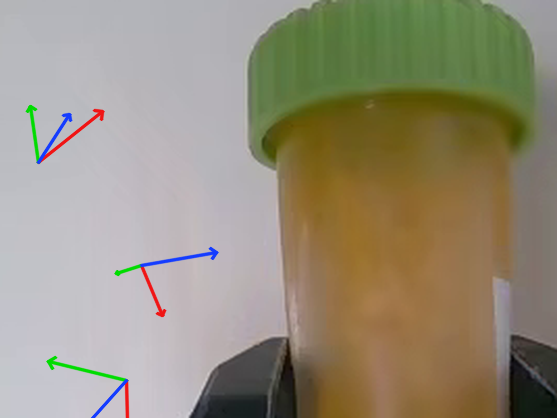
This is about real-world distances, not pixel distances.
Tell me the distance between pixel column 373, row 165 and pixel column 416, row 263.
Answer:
Around 0.011 m.
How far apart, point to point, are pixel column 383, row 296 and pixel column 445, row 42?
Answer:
Around 0.026 m.
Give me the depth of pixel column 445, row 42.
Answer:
Around 0.084 m.
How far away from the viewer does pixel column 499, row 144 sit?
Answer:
Around 0.089 m.
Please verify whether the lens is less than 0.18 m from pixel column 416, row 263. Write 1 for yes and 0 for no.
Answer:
1
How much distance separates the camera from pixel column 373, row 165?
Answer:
Around 0.084 m.
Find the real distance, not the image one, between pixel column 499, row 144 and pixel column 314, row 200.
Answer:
Around 0.021 m.
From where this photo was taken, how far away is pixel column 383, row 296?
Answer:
Around 0.082 m.
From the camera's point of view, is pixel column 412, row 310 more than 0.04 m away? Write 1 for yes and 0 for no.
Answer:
1
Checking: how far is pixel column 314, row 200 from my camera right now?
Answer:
Around 0.087 m.
